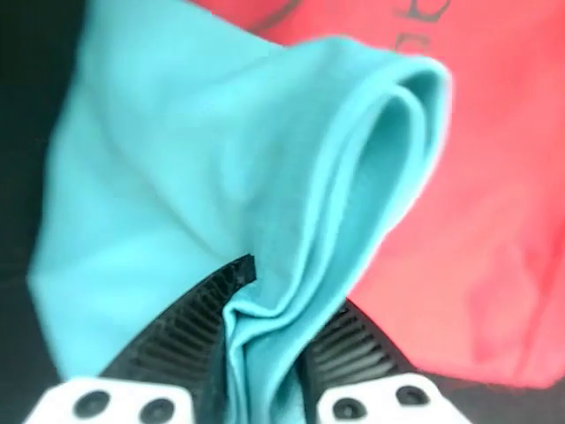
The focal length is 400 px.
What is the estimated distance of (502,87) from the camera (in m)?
0.192

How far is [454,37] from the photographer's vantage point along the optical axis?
186 mm

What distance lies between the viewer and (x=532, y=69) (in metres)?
0.192

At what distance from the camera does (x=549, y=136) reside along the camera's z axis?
0.197m

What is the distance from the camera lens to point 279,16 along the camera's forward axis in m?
0.179

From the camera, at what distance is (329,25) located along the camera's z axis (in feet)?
0.594

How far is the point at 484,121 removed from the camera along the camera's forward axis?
0.636ft

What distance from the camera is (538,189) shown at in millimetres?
200
